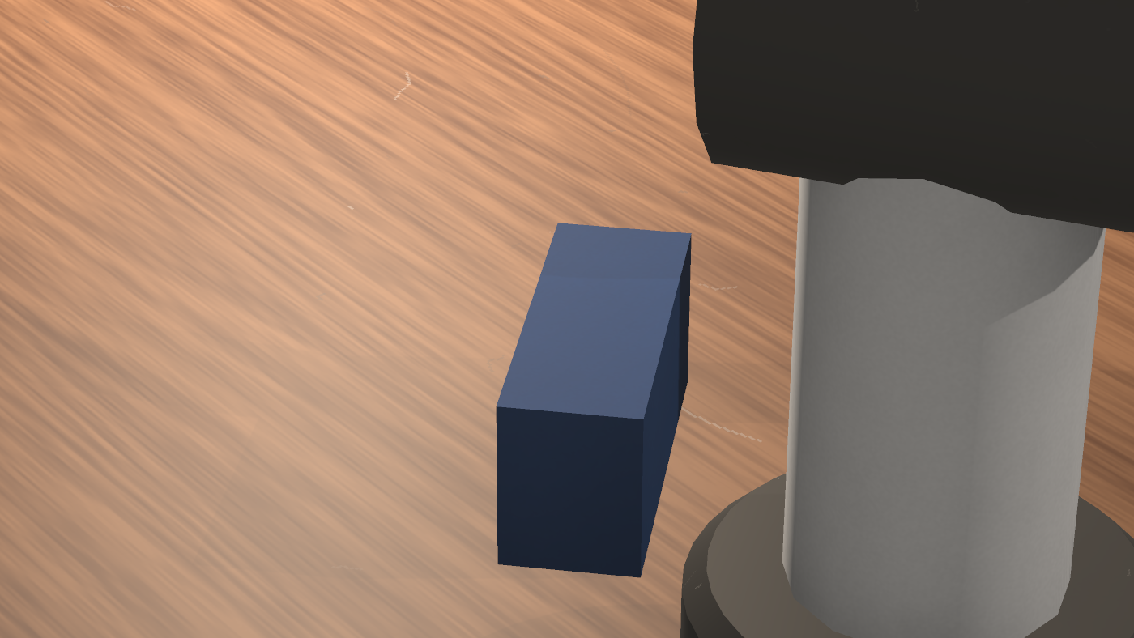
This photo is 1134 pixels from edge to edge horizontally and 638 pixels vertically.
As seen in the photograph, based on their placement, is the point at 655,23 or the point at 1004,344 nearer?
the point at 1004,344

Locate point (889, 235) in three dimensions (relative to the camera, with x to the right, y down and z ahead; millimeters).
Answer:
(47, -12, 465)

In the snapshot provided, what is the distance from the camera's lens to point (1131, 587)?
515mm

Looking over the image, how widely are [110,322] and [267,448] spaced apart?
6.0cm

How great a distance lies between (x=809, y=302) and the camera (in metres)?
0.484

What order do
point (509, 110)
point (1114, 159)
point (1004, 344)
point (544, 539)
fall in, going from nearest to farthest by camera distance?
point (1114, 159) → point (1004, 344) → point (544, 539) → point (509, 110)

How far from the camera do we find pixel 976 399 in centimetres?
47.5

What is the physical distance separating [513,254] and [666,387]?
0.313 ft

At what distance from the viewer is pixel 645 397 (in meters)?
0.567

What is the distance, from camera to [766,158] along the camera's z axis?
18.33 inches

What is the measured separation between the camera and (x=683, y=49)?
2.523ft

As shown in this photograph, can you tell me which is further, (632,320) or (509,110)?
(509,110)

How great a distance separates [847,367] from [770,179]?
235 mm

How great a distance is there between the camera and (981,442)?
1.572 feet

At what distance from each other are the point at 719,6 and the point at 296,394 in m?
0.207

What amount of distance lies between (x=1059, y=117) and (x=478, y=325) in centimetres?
23.6

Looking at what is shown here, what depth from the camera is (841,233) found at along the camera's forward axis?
471 millimetres

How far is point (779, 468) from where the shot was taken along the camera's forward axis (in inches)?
23.98

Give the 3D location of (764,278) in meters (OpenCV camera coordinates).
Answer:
(0.042, -0.009, 0.673)

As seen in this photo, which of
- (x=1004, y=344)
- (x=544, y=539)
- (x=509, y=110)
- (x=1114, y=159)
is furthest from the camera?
(x=509, y=110)

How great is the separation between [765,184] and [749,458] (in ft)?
0.371

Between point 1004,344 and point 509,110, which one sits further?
point 509,110

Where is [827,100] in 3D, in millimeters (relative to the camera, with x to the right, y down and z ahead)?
(37, -31, 450)
